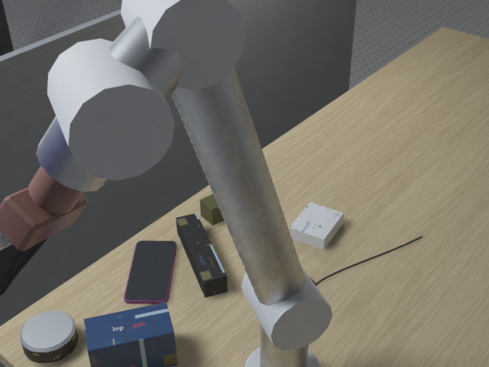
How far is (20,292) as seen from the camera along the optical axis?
1.545m

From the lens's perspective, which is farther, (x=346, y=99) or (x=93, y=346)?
(x=346, y=99)

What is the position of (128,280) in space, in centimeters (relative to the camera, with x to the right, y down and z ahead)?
(-20.1, 16.9, 116.8)

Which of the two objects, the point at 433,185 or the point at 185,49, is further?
the point at 433,185

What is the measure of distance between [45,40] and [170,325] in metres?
0.679

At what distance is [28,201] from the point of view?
1.998 ft

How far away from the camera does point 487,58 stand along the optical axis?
188.4cm

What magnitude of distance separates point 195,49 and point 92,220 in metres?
1.130

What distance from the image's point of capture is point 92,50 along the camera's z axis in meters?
0.572

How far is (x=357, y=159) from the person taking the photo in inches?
58.30

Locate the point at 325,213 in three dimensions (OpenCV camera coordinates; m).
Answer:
(0.154, 0.058, 1.285)

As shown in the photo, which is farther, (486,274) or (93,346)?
(486,274)

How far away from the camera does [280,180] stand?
1.421 m

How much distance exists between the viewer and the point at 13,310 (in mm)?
1549

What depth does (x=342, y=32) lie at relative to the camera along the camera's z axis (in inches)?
88.45

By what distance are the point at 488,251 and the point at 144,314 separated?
639mm

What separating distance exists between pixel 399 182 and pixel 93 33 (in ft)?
2.361
